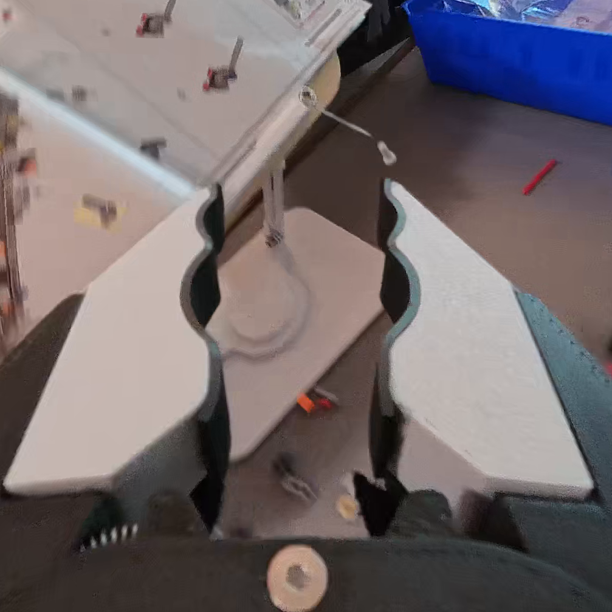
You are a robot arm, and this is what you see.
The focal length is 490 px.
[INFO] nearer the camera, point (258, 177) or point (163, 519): point (163, 519)
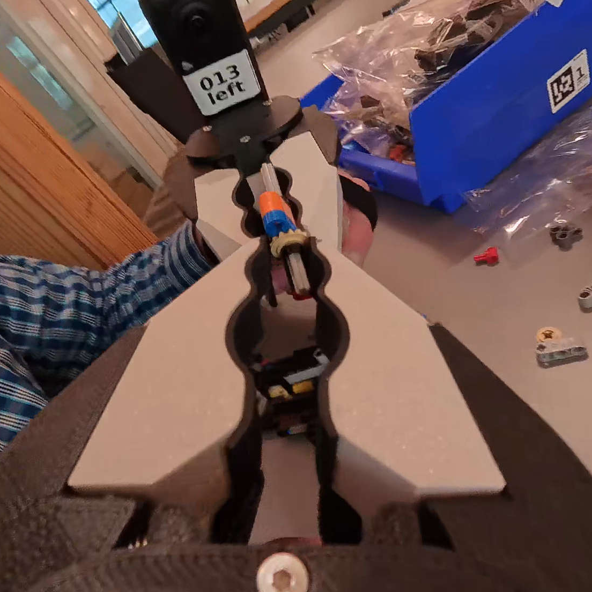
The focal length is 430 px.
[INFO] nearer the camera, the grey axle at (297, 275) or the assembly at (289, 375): grey axle
